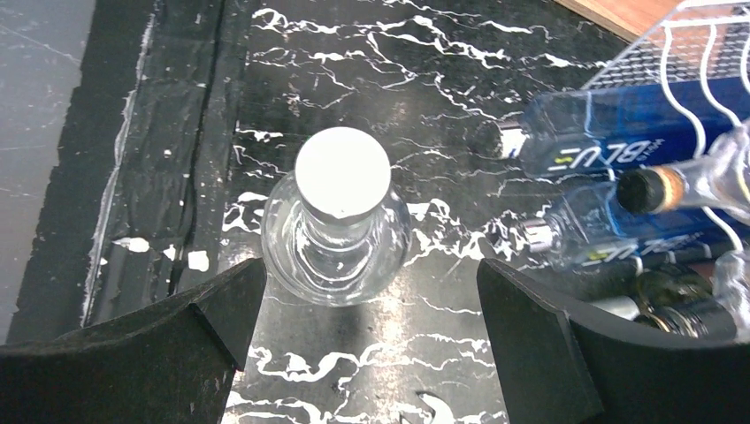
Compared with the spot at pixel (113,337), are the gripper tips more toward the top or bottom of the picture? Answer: top
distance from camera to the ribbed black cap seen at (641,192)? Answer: 9.3 in
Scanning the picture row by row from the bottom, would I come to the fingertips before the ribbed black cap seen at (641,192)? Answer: yes
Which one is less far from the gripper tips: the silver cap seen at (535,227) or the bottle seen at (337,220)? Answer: the bottle
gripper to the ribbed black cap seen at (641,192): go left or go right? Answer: right
